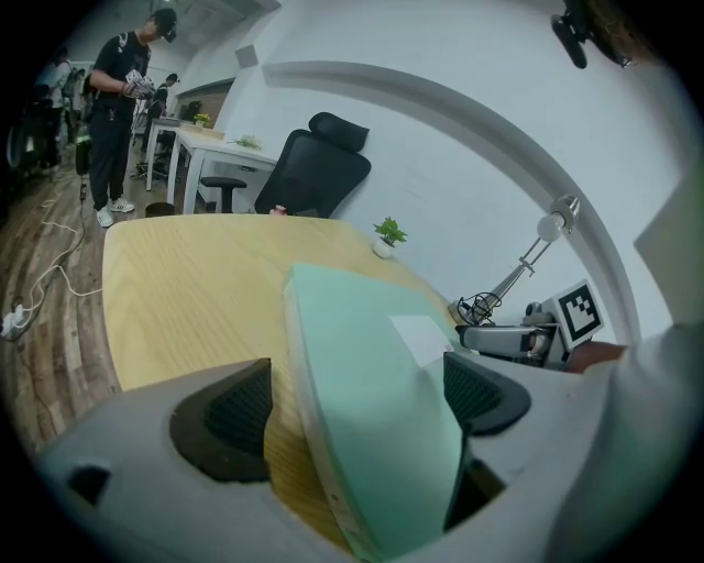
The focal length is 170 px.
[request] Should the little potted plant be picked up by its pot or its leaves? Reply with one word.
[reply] Pot
[request] How far from the camera would you say the book near (363, 342) is? [cm] Number only.
[reply] 11.9
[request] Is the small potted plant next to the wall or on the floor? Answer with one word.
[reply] Wall
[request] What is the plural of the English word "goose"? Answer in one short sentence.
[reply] The plural of "goose" is "geese".
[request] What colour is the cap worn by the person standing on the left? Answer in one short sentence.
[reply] The cap is black.
